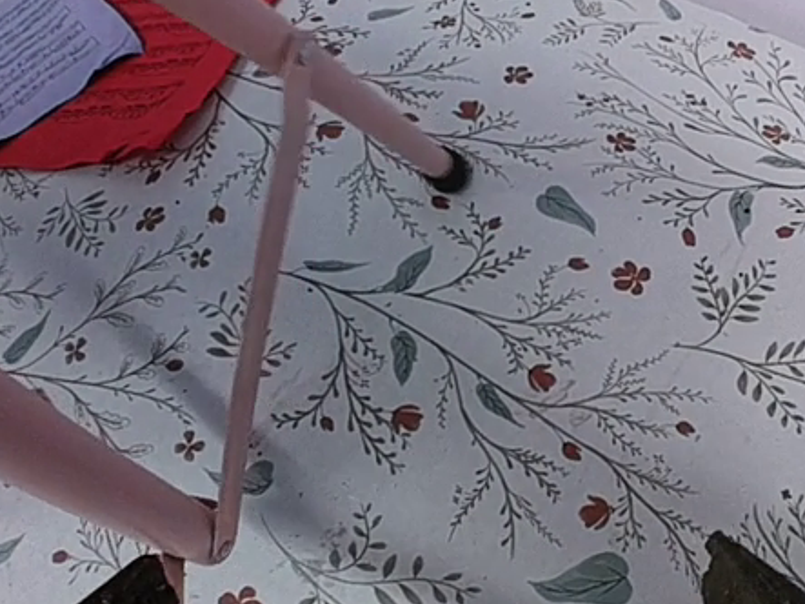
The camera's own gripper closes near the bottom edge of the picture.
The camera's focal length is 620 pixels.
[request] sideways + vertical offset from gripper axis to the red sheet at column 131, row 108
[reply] Approximately 7.4 in left and 1.4 in up.
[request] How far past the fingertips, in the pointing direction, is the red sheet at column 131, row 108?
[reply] 11.8 in more.
